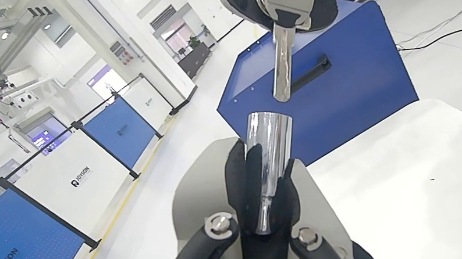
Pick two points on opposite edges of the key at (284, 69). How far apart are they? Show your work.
Real size ≈ 3.3 cm
Edges: (284, 28), (284, 101)
Size in the image = 101 - 28 = 73 px
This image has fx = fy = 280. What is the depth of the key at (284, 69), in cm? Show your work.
Distance = focal length · real size / size in the image = 280 · 3.3 / 73 = 12.7 cm
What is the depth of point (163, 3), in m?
6.504
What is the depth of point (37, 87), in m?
5.059
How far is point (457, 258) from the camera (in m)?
0.320
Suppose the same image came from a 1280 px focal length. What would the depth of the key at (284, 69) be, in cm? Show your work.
Distance = focal length · real size / size in the image = 1280 · 3.3 / 73 = 57.9 cm
